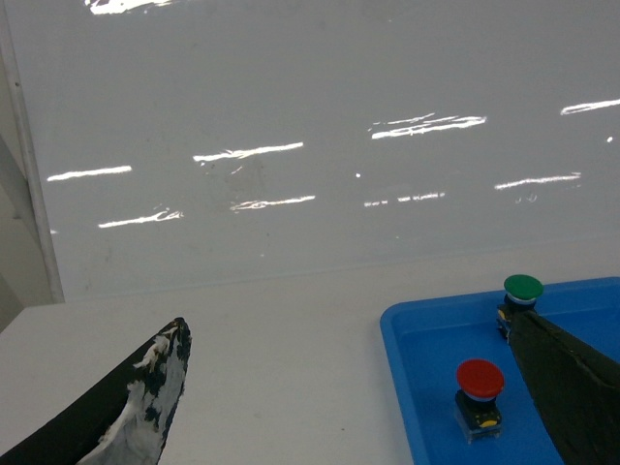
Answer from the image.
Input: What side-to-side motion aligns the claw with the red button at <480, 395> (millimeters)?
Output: Probably 122 millimeters to the right.
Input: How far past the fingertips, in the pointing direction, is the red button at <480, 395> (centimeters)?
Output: Approximately 13.3 centimeters.
